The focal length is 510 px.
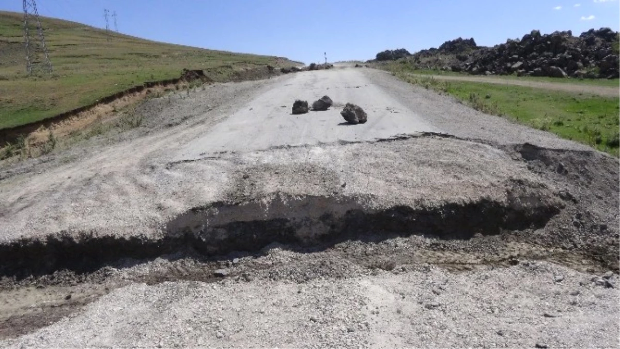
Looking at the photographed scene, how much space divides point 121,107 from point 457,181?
69.4 ft

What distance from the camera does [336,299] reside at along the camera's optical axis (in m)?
7.36

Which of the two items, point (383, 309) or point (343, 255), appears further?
point (343, 255)

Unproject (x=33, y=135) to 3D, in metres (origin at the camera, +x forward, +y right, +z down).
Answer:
(21.33, -11.47, -1.63)

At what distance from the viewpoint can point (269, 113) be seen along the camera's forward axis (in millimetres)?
18625

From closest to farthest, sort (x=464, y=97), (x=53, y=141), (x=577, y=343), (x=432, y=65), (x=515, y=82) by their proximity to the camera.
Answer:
(x=577, y=343), (x=53, y=141), (x=464, y=97), (x=515, y=82), (x=432, y=65)

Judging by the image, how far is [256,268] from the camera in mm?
8477

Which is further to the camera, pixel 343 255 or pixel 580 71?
pixel 580 71

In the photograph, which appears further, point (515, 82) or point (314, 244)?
point (515, 82)

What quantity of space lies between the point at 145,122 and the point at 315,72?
28827 mm

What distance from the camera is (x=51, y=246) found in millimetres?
9156

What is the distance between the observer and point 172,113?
72.5 ft

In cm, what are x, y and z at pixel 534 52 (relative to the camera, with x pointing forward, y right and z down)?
(4606, 2014, -1089)

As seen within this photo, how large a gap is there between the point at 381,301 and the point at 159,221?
4.36 m

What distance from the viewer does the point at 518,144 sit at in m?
12.1

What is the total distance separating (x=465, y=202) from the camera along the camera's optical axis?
31.2 ft

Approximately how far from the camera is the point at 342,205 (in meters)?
9.34

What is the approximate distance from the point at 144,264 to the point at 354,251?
3.59 m

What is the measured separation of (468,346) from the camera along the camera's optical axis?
6102 mm

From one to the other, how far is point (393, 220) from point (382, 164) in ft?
6.67

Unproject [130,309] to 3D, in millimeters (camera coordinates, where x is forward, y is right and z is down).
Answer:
(7516, -2621, 1982)

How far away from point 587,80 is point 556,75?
13.9 feet

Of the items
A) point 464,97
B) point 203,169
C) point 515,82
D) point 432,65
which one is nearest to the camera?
point 203,169
